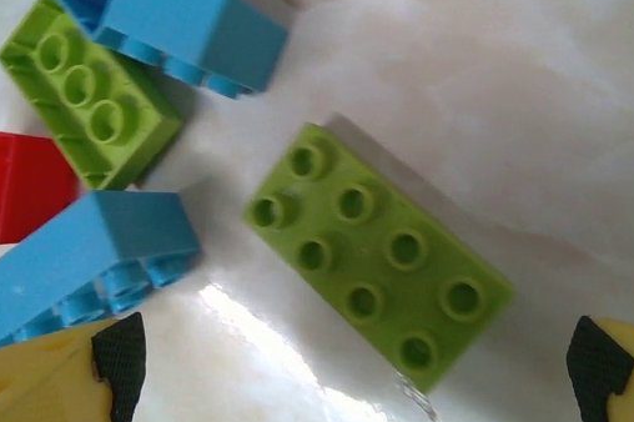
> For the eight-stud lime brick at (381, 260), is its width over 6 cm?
no
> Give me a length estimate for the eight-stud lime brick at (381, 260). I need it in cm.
~6.2 cm
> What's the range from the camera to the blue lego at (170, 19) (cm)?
~11.4 cm
